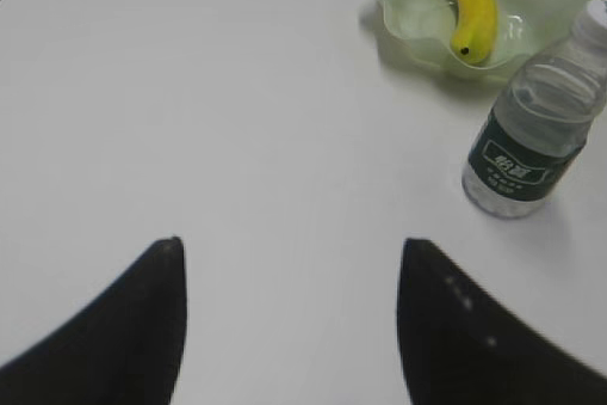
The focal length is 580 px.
How far left or right of the fingertips is the banana?
A. 15.4cm to the left
B. 15.4cm to the right
B
What is the projected distance from the fingertips to the banana along the approach direction?
A. 37.2cm
B. 18.1cm
A
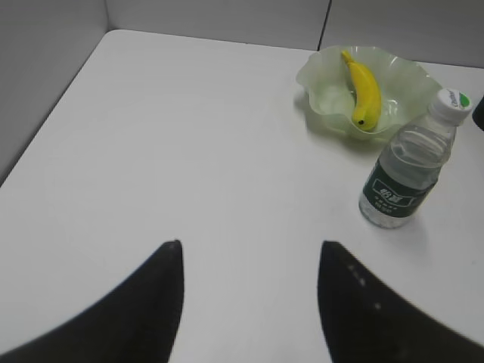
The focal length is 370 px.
How far left or right of the fingertips is the banana?
A. 16.0cm to the right
B. 16.0cm to the left
A
What is the projected distance from the fingertips to the banana along the approach direction?
A. 38.4cm
B. 21.3cm
A
